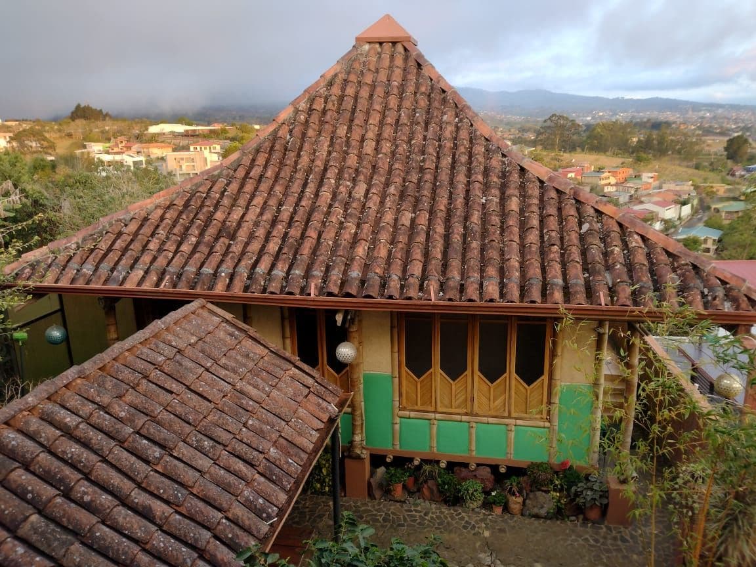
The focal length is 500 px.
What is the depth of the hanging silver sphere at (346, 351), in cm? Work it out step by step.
Edge pixels: (347, 341), (347, 365)
Actual span: about 31.6 cm
Span in pixels = 365 - 341 = 24 px
Depth = focal length * actual span / span in pixels = 500 * 31.6 / 24 = 658.3 cm
